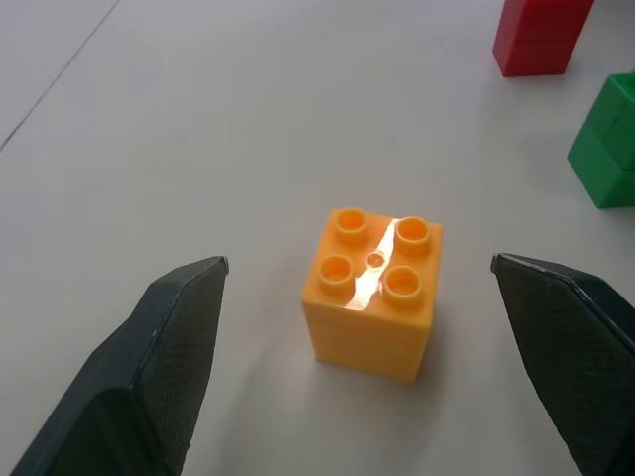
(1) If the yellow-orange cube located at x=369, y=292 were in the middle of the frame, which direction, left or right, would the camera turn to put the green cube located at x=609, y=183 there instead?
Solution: Right.
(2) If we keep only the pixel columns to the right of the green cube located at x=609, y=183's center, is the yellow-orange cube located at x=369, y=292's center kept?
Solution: No.
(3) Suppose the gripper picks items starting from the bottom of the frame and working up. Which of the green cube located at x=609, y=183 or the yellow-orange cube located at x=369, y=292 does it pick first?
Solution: The yellow-orange cube.
